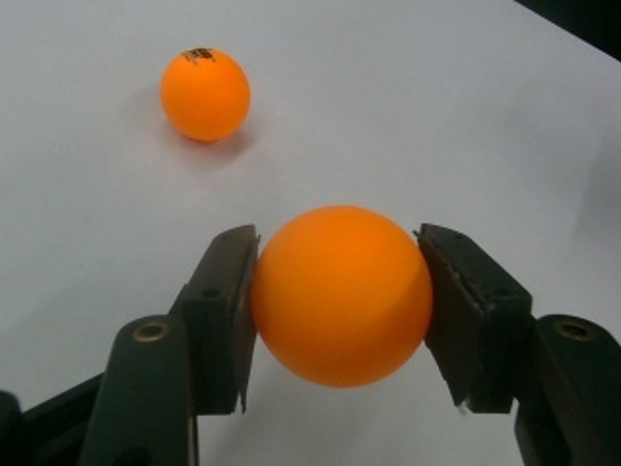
(1) Taking depth into account, what's the distance between the surface at [361, 232] and the surface at [99, 96]? No need to be exact.
Solution: About 18 cm.
(2) From this vantage point, how far off is the surface at [99, 96]? No need to be exact.
Solution: The camera is 20 cm from the surface at [99, 96].
(3) Quick one: the surface at [35, 352] nearer the lens than the orange ball at [338, 294]? (Y/N)
Solution: N
(4) Distance of the surface at [437, 282] from camera < 4 cm? (Y/N)
Solution: N
(5) When you look at this picture and think about how far things are from the camera, which would you say is nearer, the surface at [0, 105] or the surface at [361, 232]?
Solution: Pretty sure it's the surface at [361, 232].
